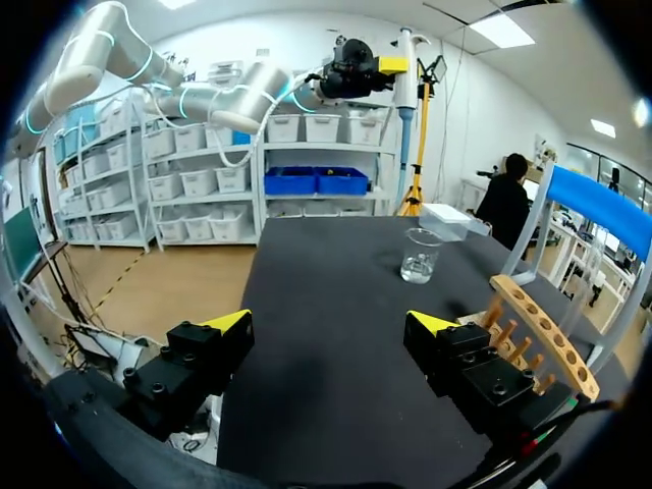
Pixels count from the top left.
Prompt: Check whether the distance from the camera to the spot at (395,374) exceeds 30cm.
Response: no

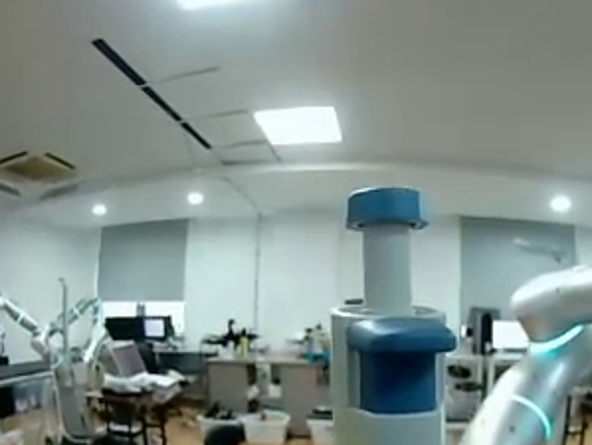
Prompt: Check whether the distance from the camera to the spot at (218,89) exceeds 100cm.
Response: yes

